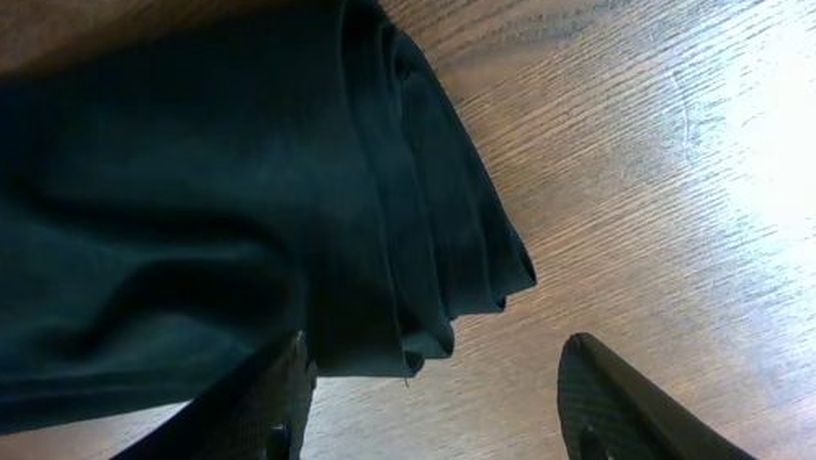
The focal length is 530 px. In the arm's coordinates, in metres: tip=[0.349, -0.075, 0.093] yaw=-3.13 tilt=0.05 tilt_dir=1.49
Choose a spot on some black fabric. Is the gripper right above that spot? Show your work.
Black fabric: at (218, 192)
Spot straight below the gripper: (436, 143)
Error right in the image ≈ -0.073 m
Error up in the image ≈ -0.016 m
Image right, in the arm's axes = (cos(yaw), sin(yaw)) = (cos(-3.13), sin(-3.13)) = (-1.000, -0.012)
Image up, in the arm's axes = (-sin(yaw), cos(yaw)) = (0.012, -1.000)
Move = error right × image right + error up × image up = -0.073 × (-1.000, -0.012) + (-0.016) × (0.012, -1.000) = (0.073, 0.017) m
Target = tip + move = (0.349, -0.075) + (0.073, 0.017) = (0.422, -0.058) m
Distance to move = √(0.073² + 0.017²) = 0.075 m
Lined up (within 0.02 m)? 0.075 ≥ 0.02, so no
